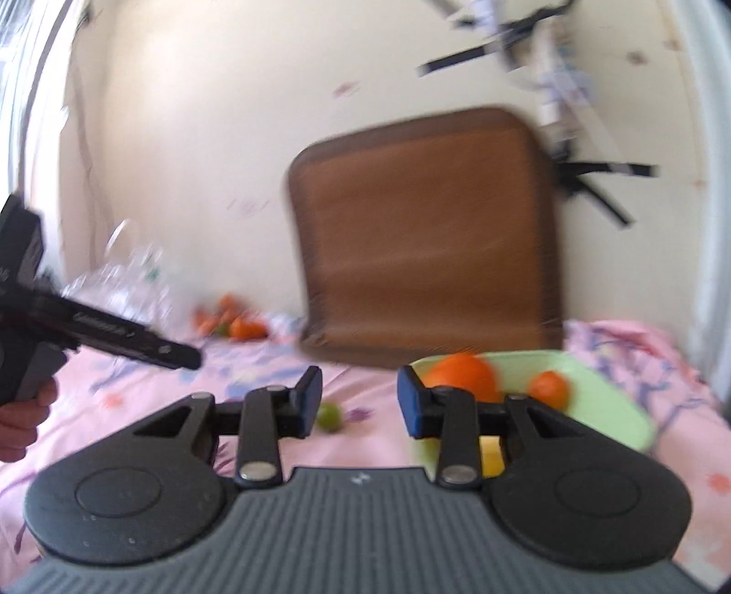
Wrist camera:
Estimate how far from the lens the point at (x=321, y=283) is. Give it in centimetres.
54.4 centimetres.
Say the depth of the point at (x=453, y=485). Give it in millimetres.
52 millimetres.
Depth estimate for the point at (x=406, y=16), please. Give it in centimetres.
39.1 centimetres.
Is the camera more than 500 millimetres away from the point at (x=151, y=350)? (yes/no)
No.
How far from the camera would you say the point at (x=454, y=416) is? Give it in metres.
0.082 metres.
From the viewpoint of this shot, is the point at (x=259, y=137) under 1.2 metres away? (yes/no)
Yes.
